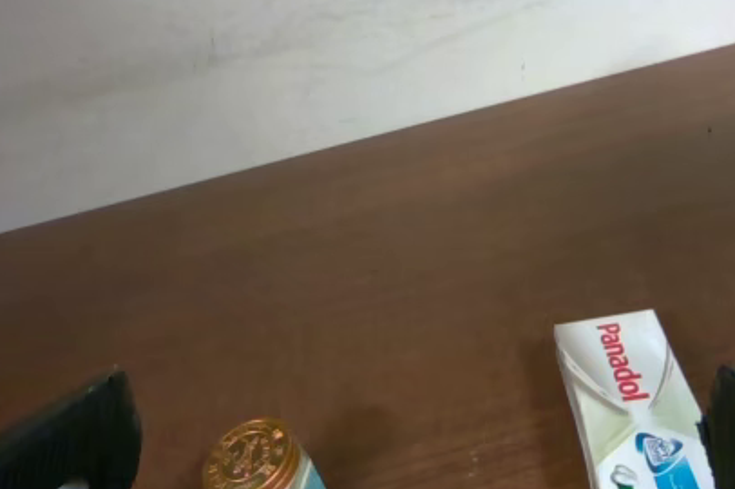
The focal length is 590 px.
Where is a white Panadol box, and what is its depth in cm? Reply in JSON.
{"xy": [632, 401], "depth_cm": 25.0}
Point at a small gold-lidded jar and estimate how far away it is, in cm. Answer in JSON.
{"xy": [263, 480], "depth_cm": 23.0}
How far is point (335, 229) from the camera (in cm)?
48.9
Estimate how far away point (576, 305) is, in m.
0.350
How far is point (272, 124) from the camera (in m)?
0.628
